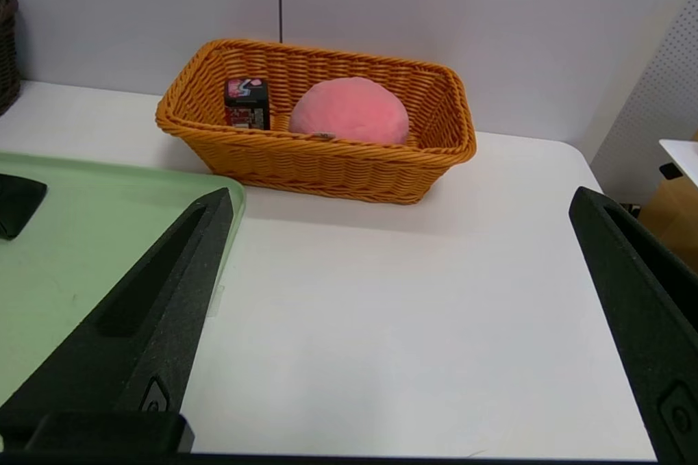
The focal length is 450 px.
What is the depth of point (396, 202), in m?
0.463
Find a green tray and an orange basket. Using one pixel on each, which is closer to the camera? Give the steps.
Green tray: at (33, 281), depth ≈ 35.1 cm
Orange basket: at (277, 159), depth ≈ 41.0 cm
Depths: 35.1 < 41.0
Answer: green tray
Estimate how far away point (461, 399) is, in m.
0.318
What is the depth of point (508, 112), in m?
0.572
